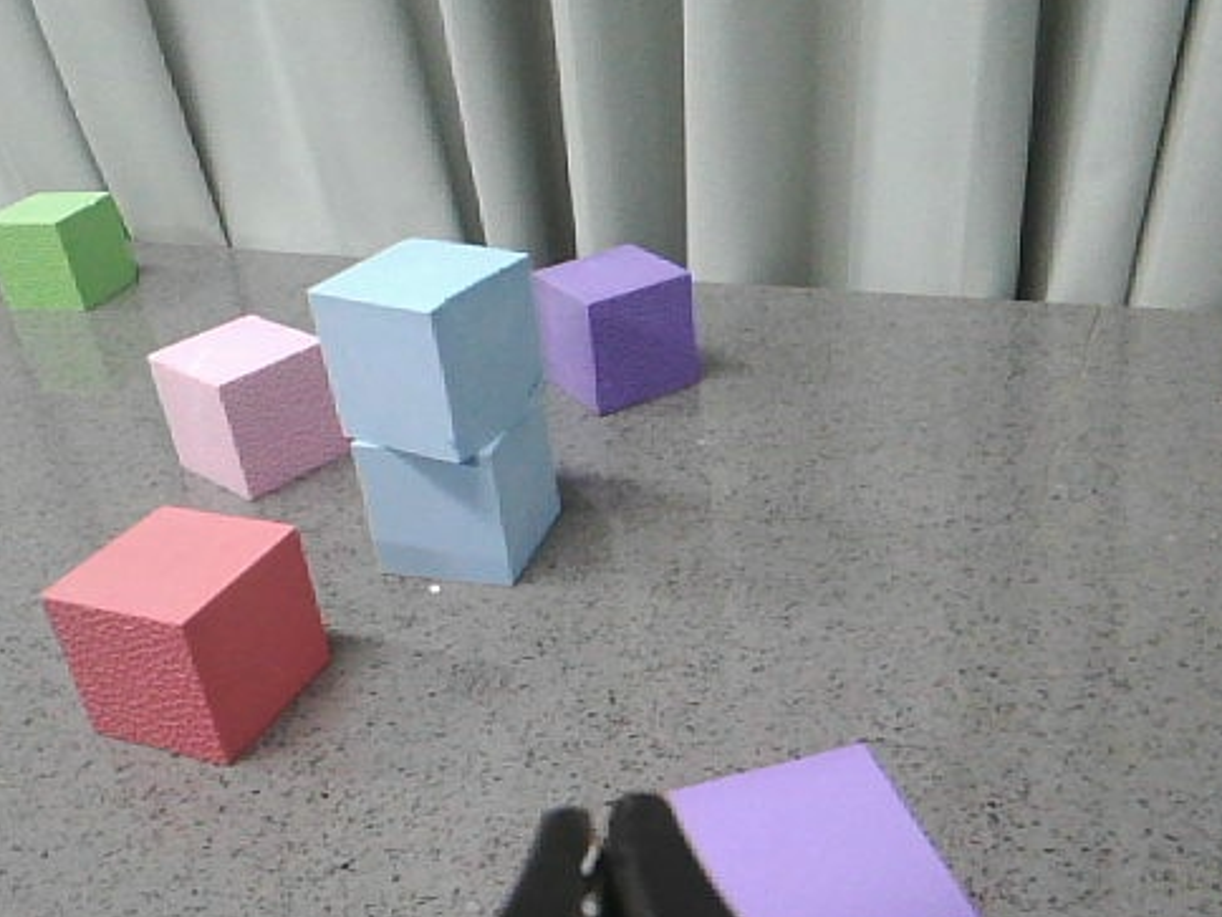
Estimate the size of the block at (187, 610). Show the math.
Actual size: about 9.2 cm
Edge pixels: (149, 516), (244, 750)
Apparent size = sqrt((244 - 149)^2 + (750 - 516)^2) = 253 px
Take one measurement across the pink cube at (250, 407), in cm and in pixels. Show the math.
Actual size: about 8.5 cm
Edge pixels: (224, 325), (276, 488)
Apparent size = sqrt((276 - 224)^2 + (488 - 325)^2) = 171 px
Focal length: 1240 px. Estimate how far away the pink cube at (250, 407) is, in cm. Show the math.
Depth = focal length * actual size / apparent size = 1240 * 8.5 / 171 = 61.6 cm
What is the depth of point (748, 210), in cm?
74.5
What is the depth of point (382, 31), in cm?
77.7
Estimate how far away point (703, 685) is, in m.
0.437
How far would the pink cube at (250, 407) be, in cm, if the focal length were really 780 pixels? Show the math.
Depth = focal length * actual size / apparent size = 780 * 8.5 / 171 = 38.8 cm
